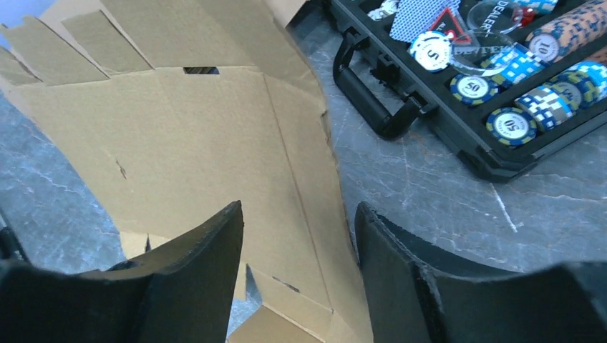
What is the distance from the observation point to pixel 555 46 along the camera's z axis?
293mm

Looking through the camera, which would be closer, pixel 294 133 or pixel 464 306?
pixel 464 306

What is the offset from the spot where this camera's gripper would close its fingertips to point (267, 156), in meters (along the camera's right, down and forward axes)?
(-0.016, -0.025, 0.010)

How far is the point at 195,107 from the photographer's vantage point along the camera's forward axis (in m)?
0.17

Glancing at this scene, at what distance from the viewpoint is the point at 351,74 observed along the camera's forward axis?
0.37 metres

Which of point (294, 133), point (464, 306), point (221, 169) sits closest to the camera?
point (464, 306)

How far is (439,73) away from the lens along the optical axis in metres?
0.32

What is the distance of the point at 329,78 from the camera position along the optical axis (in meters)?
0.41

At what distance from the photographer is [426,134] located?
0.35m

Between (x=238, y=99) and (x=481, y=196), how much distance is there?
10.60 inches

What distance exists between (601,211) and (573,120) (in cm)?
9.0

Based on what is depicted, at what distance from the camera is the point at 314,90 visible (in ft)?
0.36

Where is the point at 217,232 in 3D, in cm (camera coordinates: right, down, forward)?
(-2.8, 2.0, 10.2)

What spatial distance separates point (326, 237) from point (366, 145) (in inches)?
8.70

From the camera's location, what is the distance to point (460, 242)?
0.29 m

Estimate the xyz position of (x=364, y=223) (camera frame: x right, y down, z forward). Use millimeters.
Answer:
(25, 20, 123)

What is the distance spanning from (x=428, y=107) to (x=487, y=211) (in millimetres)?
117

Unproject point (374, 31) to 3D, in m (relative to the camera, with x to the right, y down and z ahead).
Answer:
(0.082, -0.161, 0.350)

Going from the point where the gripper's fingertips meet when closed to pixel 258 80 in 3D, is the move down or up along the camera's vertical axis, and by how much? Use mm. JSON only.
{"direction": "up", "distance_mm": 56}

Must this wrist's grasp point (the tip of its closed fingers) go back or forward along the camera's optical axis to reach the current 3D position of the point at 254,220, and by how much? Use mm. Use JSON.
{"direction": "forward", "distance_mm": 62}

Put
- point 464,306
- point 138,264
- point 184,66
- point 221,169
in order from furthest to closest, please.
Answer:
point 221,169
point 184,66
point 138,264
point 464,306

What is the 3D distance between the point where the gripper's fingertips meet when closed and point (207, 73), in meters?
0.08

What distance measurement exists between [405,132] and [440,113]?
0.06 meters

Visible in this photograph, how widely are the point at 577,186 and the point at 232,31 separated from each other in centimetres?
34.4

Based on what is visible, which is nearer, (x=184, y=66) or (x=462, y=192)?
(x=184, y=66)

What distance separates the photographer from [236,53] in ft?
0.43

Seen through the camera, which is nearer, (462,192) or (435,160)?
(462,192)
